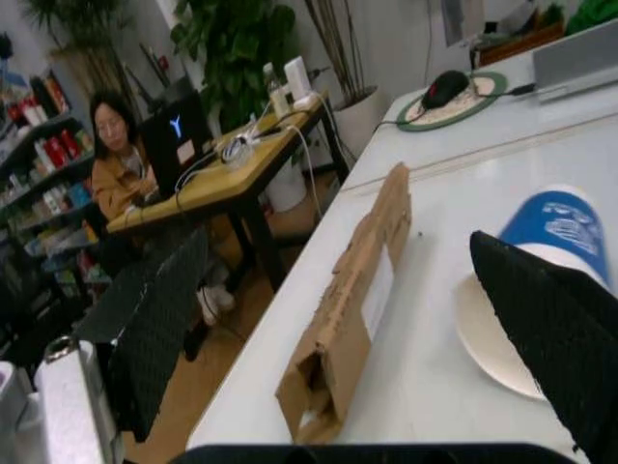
The actual distance between the point at 429,227 and the point at 405,44 is close to 2240 mm.
In this image, the depth of the point at 231,289 is roughly 2115 mm.
Along the optical axis, the point at 159,27 is offset behind the point at 328,348 by 2601 mm.
Comparing the point at 165,327 with the point at 429,227, the nearer to the camera is the point at 165,327.
Between the point at 405,44 and the point at 162,300, the nearer to the camera turns out to be the point at 162,300.
The straight-line distance between the point at 162,300 and the point at 159,27 is 3345 mm.
A straight line from the point at 231,289 to the point at 165,327 would be 2094 mm long.
